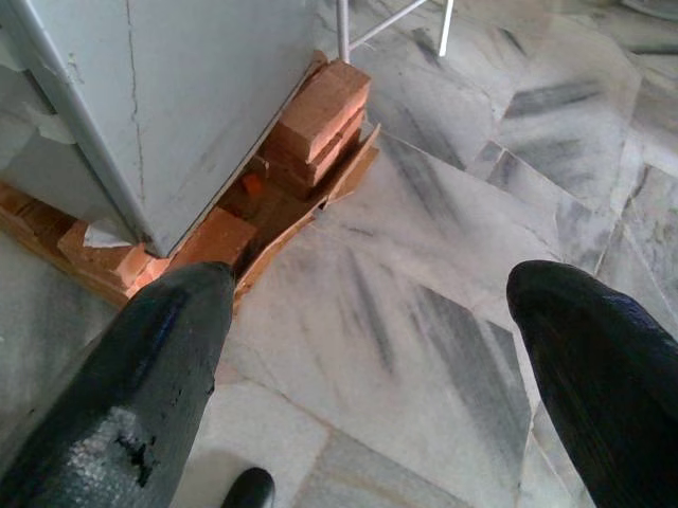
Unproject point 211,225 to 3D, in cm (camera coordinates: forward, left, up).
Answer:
(77.2, 23.0, 4.2)

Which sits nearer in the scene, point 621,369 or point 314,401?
point 621,369

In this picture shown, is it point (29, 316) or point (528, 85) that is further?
point (528, 85)

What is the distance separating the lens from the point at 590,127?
1.145m

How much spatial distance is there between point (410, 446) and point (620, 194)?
0.810 m

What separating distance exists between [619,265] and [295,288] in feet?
2.394

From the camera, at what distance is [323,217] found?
35.31 inches

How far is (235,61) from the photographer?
1.682ft

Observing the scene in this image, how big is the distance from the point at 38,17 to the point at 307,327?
61.0cm

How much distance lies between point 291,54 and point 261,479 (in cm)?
66.2

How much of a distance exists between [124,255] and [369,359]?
1.459ft

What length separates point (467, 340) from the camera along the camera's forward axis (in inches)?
32.70

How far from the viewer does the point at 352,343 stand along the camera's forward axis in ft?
2.597

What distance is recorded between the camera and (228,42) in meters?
0.479

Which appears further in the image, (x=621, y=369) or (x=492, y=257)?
(x=492, y=257)

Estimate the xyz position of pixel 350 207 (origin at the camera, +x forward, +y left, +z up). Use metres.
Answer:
(0.917, -0.023, 0.089)

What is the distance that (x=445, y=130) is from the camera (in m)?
1.056

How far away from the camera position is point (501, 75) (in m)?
1.182

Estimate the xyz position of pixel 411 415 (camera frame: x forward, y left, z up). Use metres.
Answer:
(0.752, -0.127, -0.292)

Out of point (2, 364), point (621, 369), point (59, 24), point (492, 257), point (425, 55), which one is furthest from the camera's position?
point (425, 55)

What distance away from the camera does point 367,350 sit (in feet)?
2.592

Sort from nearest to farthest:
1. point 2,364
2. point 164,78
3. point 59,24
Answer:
point 59,24 → point 164,78 → point 2,364

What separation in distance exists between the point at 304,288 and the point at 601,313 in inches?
29.99
